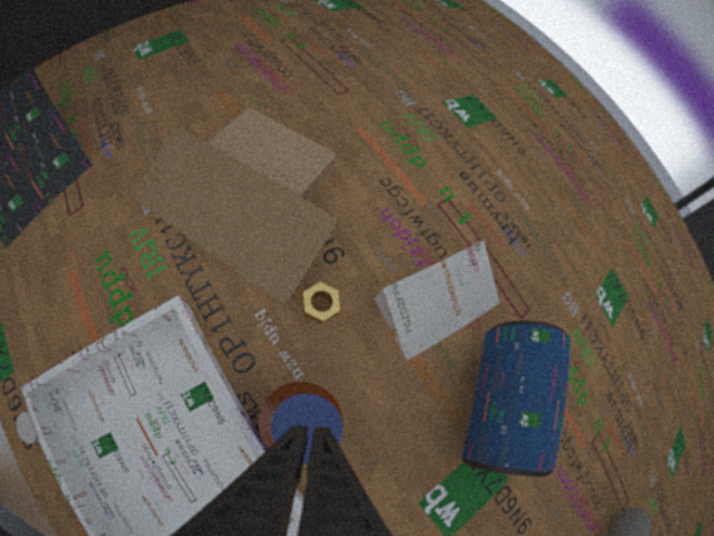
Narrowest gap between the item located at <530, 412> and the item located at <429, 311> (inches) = 0.8 inches
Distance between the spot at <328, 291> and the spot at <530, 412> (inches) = 6.6 inches
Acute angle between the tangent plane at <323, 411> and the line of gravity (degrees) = 90°
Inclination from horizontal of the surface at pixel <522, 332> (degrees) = 47°
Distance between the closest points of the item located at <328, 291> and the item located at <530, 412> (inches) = 4.6 inches
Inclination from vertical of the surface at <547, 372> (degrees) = 77°
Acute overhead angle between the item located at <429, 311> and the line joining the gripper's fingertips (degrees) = 30°
